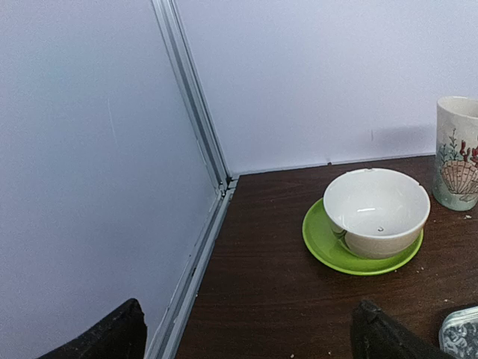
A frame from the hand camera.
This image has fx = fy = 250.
Would a rule saying the gripper must be to the right of the shell-pattern mug, in the camera's view, be satisfied?
[A] yes [B] no
[B]

If the right half of the photo were blacked out, could you still see the shell-pattern mug?
[A] yes [B] no
[B]

